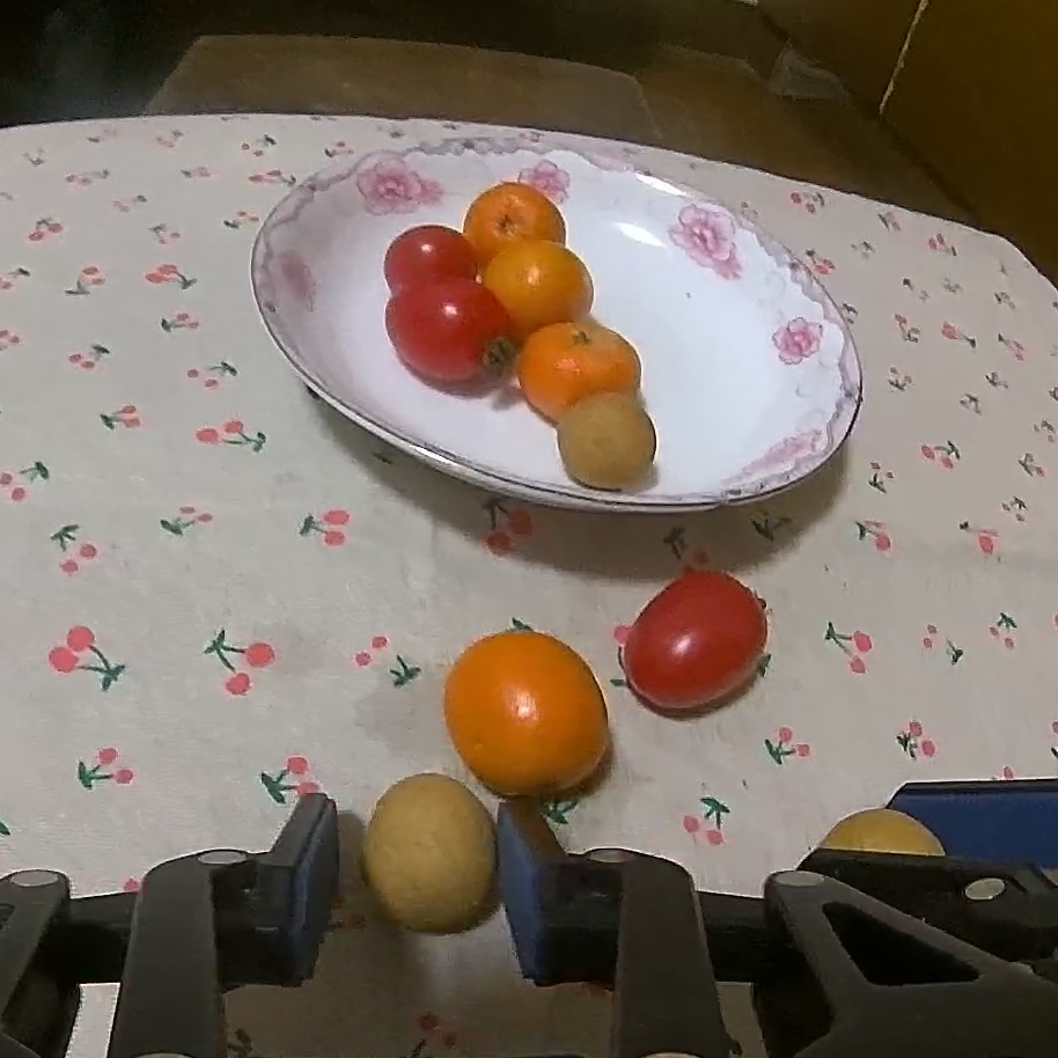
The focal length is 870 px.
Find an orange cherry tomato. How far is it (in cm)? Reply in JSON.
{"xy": [524, 708], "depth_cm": 16.9}
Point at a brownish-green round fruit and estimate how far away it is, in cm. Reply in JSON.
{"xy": [608, 436], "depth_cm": 21.0}
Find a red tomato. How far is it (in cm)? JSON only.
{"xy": [698, 636], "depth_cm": 18.9}
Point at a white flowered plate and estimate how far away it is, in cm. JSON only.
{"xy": [743, 343], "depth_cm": 27.1}
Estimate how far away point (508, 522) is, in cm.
22.9
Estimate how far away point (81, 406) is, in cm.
23.7
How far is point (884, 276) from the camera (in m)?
0.334
